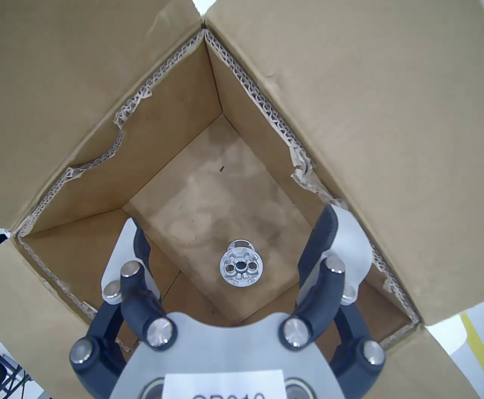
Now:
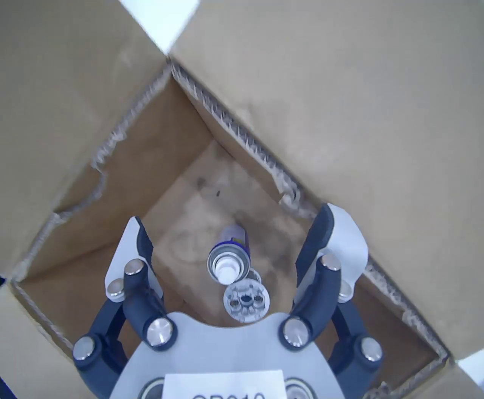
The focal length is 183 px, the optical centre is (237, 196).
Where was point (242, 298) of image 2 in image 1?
[240, 266]
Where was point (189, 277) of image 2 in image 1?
[186, 247]
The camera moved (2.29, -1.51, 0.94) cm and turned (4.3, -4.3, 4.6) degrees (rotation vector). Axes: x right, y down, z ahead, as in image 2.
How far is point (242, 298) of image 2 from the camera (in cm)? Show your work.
Same point in image 1: (240, 266)
Lens distortion: small
Corrected for the turn = (240, 266) rotated by (-4.3, 4.3, -4.6) degrees = (260, 282)
Shift in x = 260 - 242 = 18 px
Pixels from centre = 260 - 237 = 23 px
Depth = (focal length * move right - pixels from centre * move ahead) / shift = (183 * 2.29 - 23 * 0.94) / 18 = (419.07 - 21.62) / 18 = 397.45 / 18 = 22.1 cm
